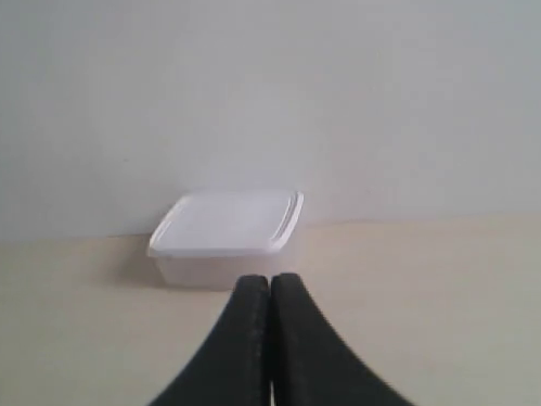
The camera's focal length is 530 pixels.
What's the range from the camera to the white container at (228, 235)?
about 65.3 centimetres
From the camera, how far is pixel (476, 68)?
about 58.6 centimetres
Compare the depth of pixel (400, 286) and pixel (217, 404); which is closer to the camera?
pixel (217, 404)
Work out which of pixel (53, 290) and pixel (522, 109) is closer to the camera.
pixel (522, 109)
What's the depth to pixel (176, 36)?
about 63.5 centimetres
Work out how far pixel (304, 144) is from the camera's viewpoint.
about 68.3 centimetres
